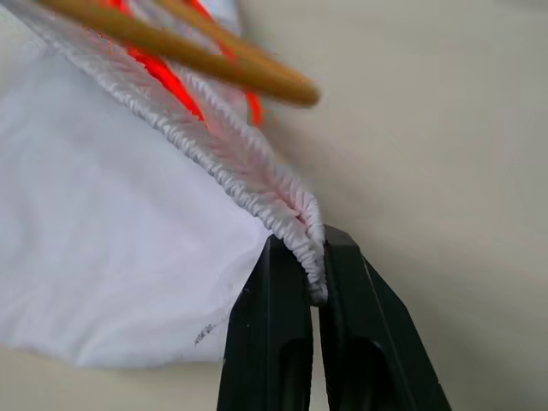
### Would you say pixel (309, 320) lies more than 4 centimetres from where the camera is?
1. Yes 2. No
1

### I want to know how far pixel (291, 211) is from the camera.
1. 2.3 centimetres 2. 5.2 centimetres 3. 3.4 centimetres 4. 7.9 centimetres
4

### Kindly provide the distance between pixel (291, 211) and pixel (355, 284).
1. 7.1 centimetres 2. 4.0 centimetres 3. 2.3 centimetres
3

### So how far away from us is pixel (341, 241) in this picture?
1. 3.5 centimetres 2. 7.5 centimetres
2

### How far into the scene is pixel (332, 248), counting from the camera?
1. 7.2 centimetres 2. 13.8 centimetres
1

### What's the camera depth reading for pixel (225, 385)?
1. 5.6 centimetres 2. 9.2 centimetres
1

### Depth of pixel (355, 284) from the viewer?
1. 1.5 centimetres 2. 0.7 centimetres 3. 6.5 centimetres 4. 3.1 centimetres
3

